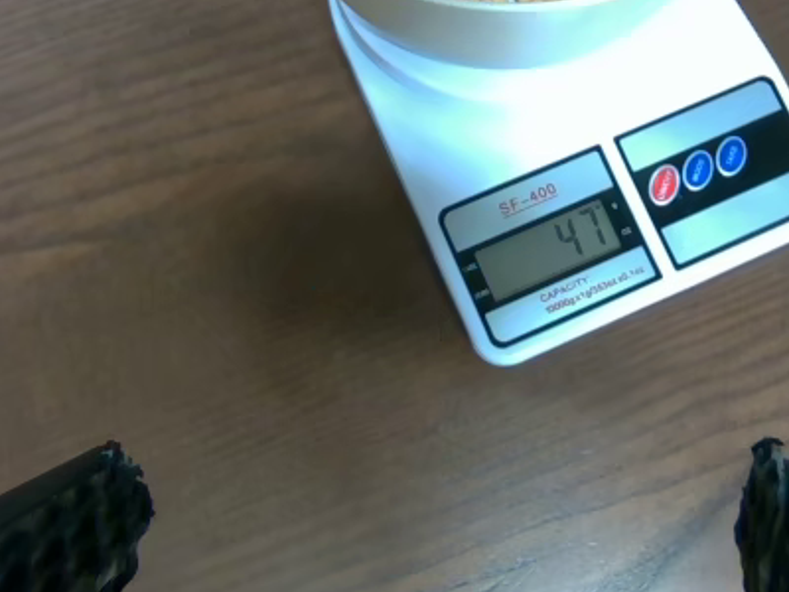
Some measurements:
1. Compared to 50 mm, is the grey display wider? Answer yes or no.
no
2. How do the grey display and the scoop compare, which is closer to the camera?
the scoop
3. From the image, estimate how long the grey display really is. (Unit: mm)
51 mm
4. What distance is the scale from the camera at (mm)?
240 mm
